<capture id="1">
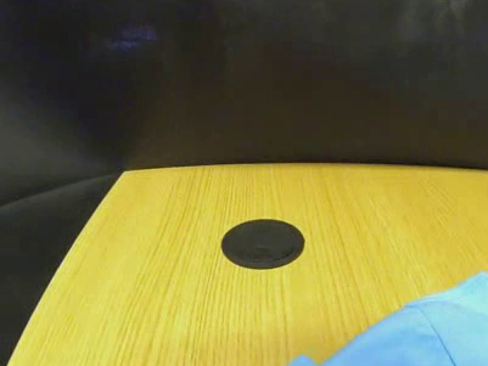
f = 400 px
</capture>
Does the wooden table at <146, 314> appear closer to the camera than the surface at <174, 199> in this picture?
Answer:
yes
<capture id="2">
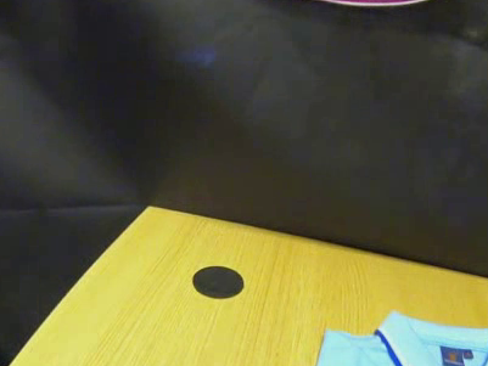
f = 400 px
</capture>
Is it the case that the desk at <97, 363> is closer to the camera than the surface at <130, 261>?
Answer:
yes
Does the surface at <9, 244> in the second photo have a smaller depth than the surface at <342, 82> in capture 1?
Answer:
no
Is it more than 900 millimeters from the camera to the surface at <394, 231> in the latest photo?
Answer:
no
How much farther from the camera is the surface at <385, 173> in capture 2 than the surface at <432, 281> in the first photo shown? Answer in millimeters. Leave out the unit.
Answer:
220
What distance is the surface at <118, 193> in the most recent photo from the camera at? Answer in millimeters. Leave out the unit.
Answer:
478
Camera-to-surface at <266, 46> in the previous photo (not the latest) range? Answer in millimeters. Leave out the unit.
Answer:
287
